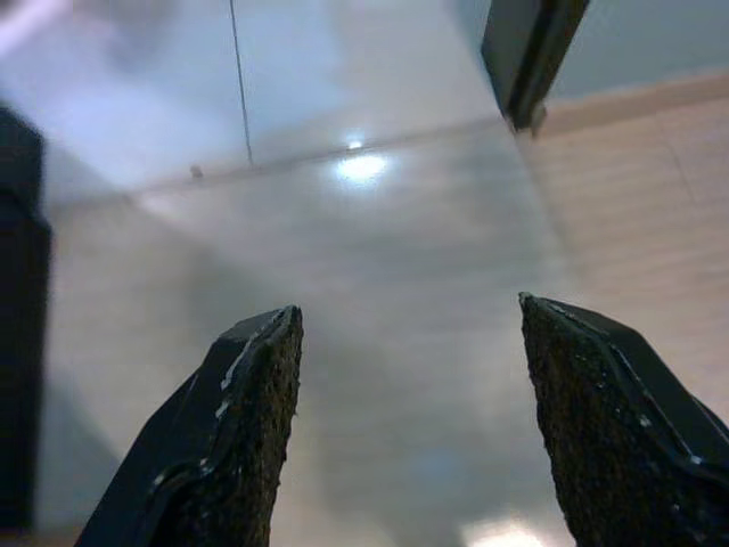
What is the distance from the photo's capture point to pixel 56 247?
31.47 inches

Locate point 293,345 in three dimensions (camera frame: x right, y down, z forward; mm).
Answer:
(-17, 16, 106)

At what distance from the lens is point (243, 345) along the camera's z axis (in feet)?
0.259

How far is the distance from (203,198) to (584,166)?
66.1 centimetres

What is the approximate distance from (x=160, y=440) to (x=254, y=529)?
0.075 ft

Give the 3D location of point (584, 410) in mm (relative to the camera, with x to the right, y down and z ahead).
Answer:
(35, 22, 75)

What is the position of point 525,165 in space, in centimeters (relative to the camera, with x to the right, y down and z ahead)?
(27.0, -18.8, 79.3)

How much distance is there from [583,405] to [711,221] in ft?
2.901

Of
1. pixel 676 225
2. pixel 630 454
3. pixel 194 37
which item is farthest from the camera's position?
pixel 194 37

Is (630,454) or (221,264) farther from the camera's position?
(221,264)

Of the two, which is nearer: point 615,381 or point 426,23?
point 615,381

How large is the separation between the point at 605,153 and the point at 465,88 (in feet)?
0.887

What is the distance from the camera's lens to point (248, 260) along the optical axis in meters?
0.777

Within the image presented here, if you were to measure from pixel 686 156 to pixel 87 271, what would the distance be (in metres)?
1.045

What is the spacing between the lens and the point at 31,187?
0.809m

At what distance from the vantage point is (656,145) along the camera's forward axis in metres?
0.798

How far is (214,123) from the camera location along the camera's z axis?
85.1cm

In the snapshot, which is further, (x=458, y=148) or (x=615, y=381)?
(x=458, y=148)

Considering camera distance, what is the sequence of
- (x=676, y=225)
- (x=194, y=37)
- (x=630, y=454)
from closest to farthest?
(x=630, y=454)
(x=676, y=225)
(x=194, y=37)

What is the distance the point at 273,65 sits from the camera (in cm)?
88.2

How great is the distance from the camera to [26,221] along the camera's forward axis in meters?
0.774

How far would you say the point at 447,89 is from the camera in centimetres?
84.3

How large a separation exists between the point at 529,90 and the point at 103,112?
2.526ft
